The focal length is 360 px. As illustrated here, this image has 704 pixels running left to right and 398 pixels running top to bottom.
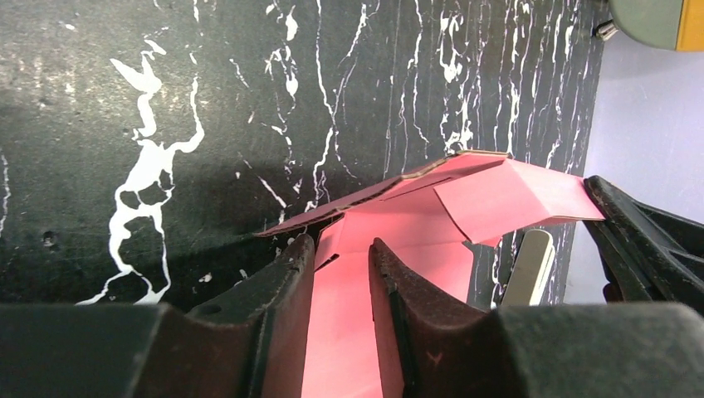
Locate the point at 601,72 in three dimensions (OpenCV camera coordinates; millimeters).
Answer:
(457, -232, 633)

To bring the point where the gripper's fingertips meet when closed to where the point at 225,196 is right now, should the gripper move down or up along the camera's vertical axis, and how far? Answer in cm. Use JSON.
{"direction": "up", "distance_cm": 2.0}

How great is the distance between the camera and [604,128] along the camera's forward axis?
634mm

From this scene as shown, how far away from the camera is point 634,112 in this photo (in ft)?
1.99

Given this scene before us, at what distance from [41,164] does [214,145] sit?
0.05 metres

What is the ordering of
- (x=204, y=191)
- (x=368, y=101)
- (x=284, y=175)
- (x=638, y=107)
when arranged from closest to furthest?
1. (x=204, y=191)
2. (x=284, y=175)
3. (x=368, y=101)
4. (x=638, y=107)

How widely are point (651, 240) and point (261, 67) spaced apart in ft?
0.55

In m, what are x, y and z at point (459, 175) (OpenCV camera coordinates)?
(0.036, -0.009, 0.114)

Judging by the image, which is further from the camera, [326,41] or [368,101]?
[368,101]

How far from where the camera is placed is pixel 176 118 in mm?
114

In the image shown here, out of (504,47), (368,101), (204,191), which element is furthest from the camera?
(504,47)

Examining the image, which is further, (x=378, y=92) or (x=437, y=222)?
(x=437, y=222)

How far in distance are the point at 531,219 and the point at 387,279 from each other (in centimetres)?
4.9

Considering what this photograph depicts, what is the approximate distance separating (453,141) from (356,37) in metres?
0.12

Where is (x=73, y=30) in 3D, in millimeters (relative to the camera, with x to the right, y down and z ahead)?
(-71, -45, 92)

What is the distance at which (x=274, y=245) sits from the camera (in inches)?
5.94

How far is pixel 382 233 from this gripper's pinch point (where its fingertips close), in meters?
0.05

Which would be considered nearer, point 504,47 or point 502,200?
point 502,200

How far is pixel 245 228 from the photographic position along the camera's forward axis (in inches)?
5.48

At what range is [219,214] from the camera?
0.427 feet

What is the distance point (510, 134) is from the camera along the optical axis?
1.099 feet

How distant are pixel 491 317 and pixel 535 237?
1.393 ft

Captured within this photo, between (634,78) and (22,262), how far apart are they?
80.3cm

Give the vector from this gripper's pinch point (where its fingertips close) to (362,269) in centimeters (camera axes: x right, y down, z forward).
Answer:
(1.1, 1.8, 4.0)

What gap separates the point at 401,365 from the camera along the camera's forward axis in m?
0.06

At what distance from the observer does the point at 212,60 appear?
0.12 metres

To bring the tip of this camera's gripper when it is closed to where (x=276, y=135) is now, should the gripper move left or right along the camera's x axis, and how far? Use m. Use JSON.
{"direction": "left", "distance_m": 0.025}
